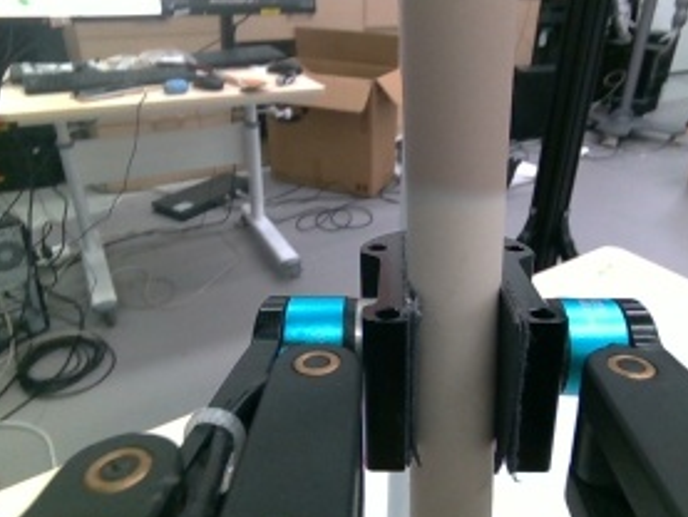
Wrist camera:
Depth check: is the spot at <358, 239> in front of the spot at <632, 31> from the camera's point of view? yes
Depth check: is the spot at <190, 88> in front of the spot at <614, 207> from the camera's point of view? yes
Depth check: is the spot at <542, 254> in front of the spot at <55, 160> from the camera's point of view? yes
What's the z-distance of the spot at <671, 242> from the camera? Measure in meters. about 2.11 m
Estimate the true distance between the spot at <671, 242> and the spot at <55, 160>. Measure in meters. about 2.67 m
